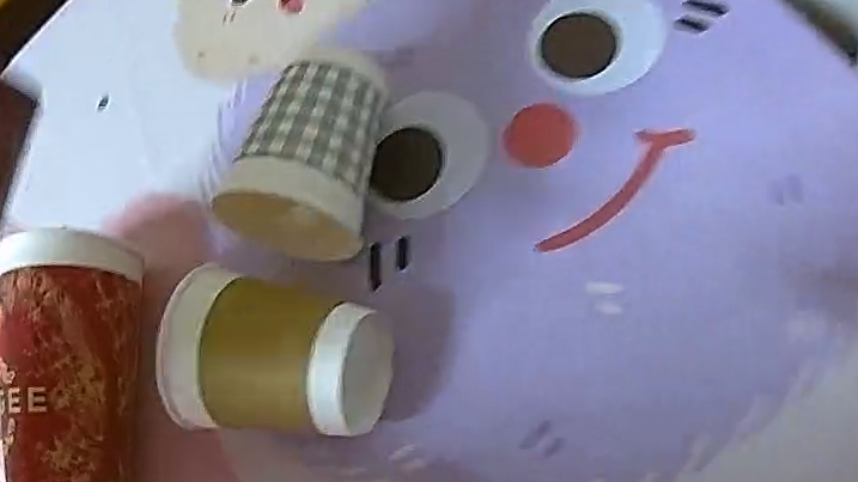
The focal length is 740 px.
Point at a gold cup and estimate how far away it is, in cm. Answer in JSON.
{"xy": [272, 362], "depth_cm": 29.4}
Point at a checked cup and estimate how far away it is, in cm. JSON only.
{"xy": [314, 147], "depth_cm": 31.5}
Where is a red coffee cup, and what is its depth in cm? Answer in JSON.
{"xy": [68, 374], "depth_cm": 33.5}
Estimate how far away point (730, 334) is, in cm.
28.6
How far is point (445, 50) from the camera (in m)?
0.377
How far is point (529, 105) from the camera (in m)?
0.348
